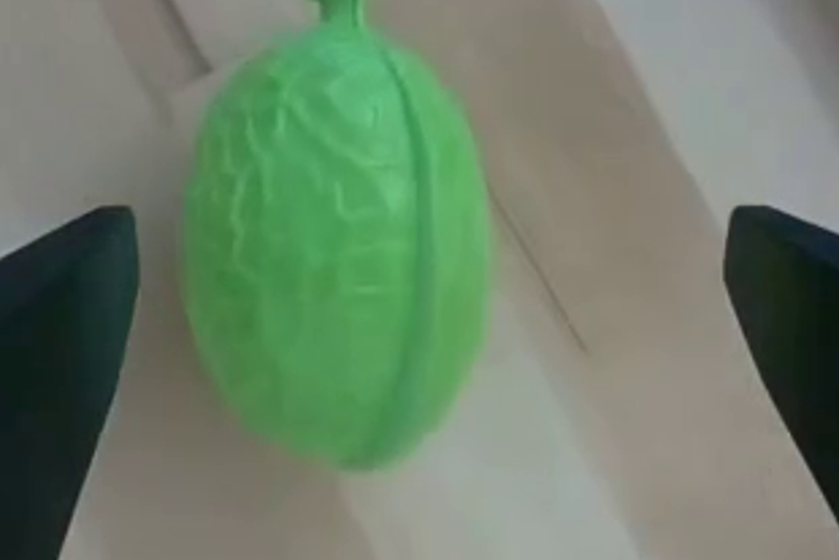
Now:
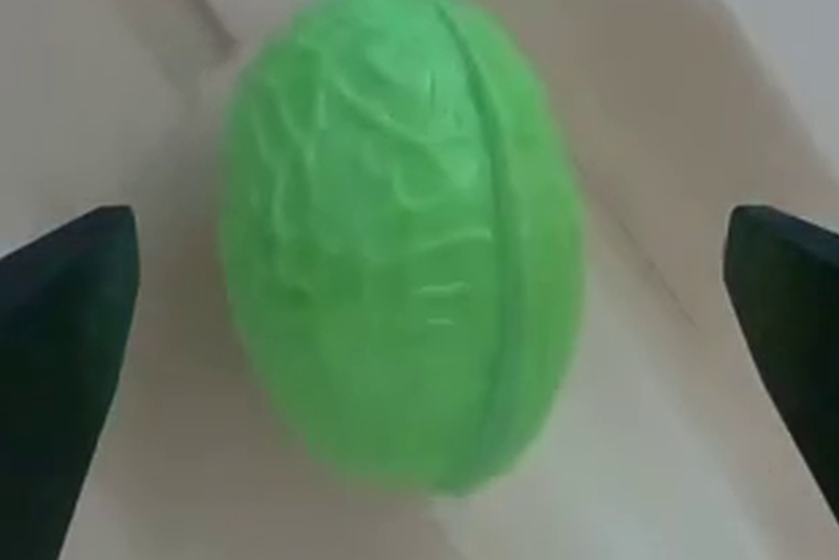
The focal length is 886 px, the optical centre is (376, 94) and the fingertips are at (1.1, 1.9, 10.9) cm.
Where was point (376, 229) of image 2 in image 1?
[316, 233]
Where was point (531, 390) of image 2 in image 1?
[434, 381]
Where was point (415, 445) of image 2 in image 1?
[333, 422]
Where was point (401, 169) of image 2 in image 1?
[342, 186]
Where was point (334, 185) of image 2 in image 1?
[284, 194]
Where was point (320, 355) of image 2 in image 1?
[258, 335]
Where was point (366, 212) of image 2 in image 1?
[309, 219]
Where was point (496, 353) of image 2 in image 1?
[407, 346]
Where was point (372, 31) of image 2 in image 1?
[328, 69]
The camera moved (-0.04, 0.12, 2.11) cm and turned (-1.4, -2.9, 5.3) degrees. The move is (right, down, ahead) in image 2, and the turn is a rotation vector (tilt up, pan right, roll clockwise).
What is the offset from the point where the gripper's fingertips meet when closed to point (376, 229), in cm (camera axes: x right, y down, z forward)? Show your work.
Match in image 1: (316, 233)
Lens distortion: small
Without the rotation = (316, 233) rotated by (1.4, 2.9, -5.3) degrees = (373, 214)
Parallax in y = 214 - 229 = -15 px
Pixels from centre = 214 - 94 = 120 px
Depth = (focal length * move down - pixels from centre * move ahead) / parallax = (886 * 0.12 - 120 * 2.11) / (-15) = (106.32 - 253.2) / (-15) = -146.88 / (-15) = 9.8 cm
Right of the camera = (x - centre x) * depth / focal length = (376 - 376) * 9.8 / 886 = 0.0 cm
Down from the camera = (y - centre y) * depth / focal length = (229 - 94) * 9.8 / 886 = 1.5 cm
From the fingertips = (right, down, depth) - fingertips = (0.0, 1.5, 9.8) - (1.1, 1.9, 10.9) = (-1.1, -0.4, -1.1) cm
Would closing now pinch that exact spot? yes
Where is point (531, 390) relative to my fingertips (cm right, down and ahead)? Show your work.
Match in image 1: (434, 381)
Lens distortion: small
Without the rotation = (434, 381) rotated by (1.4, 2.9, -5.3) degrees = (504, 350)
Parallax in y = 350 - 390 = -40 px
Pixels from centre = 350 - 94 = 256 px
Depth = (focal length * move down - pixels from centre * move ahead) / parallax = (886 * 0.12 - 256 * 2.11) / (-40) = (106.32 - 540.16) / (-40) = -433.84 / (-40) = 10.8 cm
Right of the camera = (x - centre x) * depth / focal length = (531 - 376) * 10.8 / 886 = 1.9 cm
Down from the camera = (y - centre y) * depth / focal length = (390 - 94) * 10.8 / 886 = 3.6 cm
From the fingertips = (right, down, depth) - fingertips = (1.9, 3.6, 10.8) - (1.1, 1.9, 10.9) = (0.8, 1.7, -0.1) cm
Would closing now pinch that exact spot? maybe
